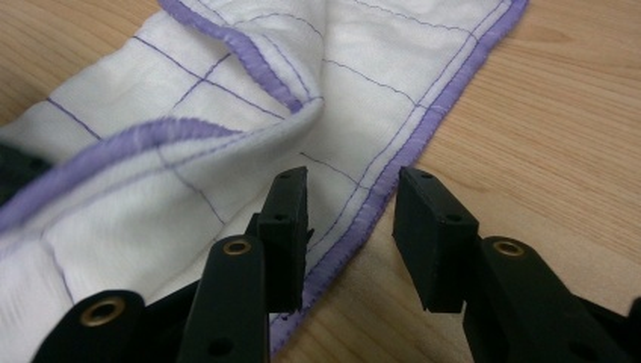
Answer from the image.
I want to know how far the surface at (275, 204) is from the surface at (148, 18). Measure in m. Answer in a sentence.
The distance of the surface at (275, 204) from the surface at (148, 18) is about 0.158 metres.

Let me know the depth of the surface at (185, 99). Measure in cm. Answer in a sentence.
The camera sees the surface at (185, 99) at a depth of 14.5 centimetres.

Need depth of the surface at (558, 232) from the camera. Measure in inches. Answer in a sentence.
Measured from the camera, the surface at (558, 232) is 4.2 inches away.

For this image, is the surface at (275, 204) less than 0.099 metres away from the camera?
yes

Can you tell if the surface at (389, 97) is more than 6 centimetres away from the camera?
yes

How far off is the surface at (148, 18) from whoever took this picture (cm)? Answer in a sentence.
The depth of the surface at (148, 18) is 17.4 centimetres.

